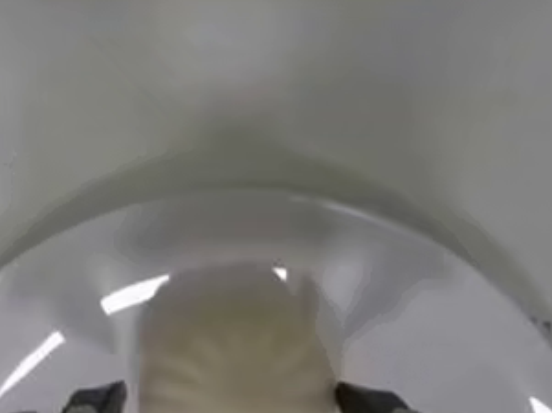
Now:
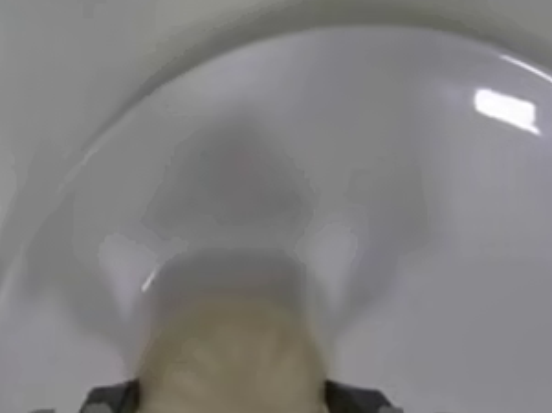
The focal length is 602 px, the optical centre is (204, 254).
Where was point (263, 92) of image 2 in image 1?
[118, 256]
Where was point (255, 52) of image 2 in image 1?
[107, 219]
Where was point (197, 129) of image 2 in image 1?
[51, 295]
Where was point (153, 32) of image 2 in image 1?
[17, 185]
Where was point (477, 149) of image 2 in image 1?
[348, 301]
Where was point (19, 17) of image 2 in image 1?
out of view
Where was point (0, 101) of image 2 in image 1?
out of view
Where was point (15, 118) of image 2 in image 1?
out of view
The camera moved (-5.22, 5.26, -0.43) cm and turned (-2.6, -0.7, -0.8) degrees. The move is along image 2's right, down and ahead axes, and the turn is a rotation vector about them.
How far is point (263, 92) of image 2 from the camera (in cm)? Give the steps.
In image 1: (118, 256)
Lens distortion: small
With the camera's turn undone = (118, 256) rotated by (2.6, 0.7, 0.8) degrees = (126, 228)
Parallax in x = 126 - 263 = -137 px
Pixels from centre = 126 - 204 = -78 px
Depth = (focal length * move right - pixels from centre * move ahead) / parallax = (602 * (-5.22) - (-78) * (-0.43)) / (-137) = (-3142.44 - 33.54) / (-137) = -3175.98 / (-137) = 23.2 cm
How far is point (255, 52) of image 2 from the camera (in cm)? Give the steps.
In image 1: (107, 219)
Lens distortion: small
With the camera's turn undone = (107, 219) rotated by (2.6, 0.7, 0.8) degrees = (115, 190)
Parallax in x = 115 - 255 = -140 px
Pixels from centre = 115 - 204 = -89 px
Depth = (focal length * move right - pixels from centre * move ahead) / parallax = (602 * (-5.22) - (-89) * (-0.43)) / (-140) = (-3142.44 - 38.27) / (-140) = -3180.71 / (-140) = 22.7 cm
